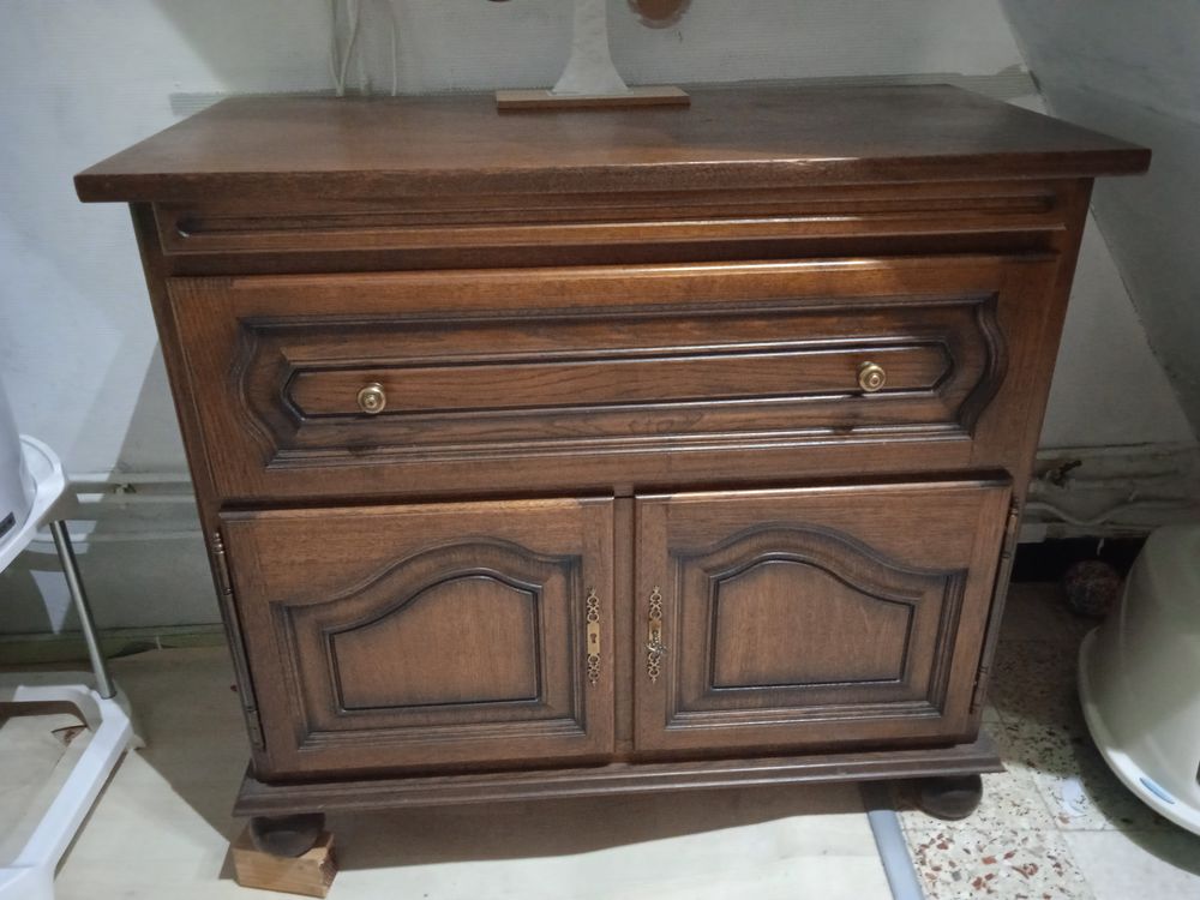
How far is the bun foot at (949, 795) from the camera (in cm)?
132.5
